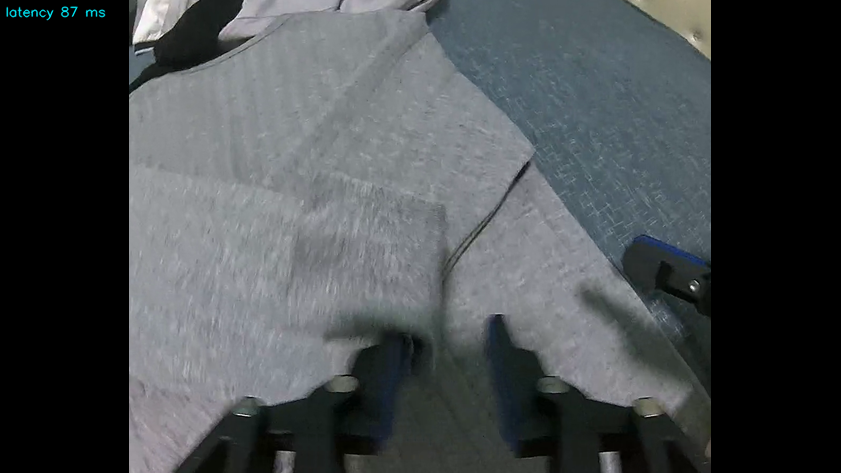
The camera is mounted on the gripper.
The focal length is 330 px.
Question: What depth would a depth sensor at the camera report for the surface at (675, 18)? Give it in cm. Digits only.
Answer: 48.5

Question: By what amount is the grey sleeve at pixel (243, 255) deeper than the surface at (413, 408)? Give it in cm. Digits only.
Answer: 2.8

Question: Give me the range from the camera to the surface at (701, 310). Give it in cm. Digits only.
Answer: 10.3

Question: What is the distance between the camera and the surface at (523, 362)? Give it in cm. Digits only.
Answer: 8.9

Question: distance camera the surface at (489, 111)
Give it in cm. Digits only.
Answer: 26.3

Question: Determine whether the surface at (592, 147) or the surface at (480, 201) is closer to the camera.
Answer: surface at (480, 201)

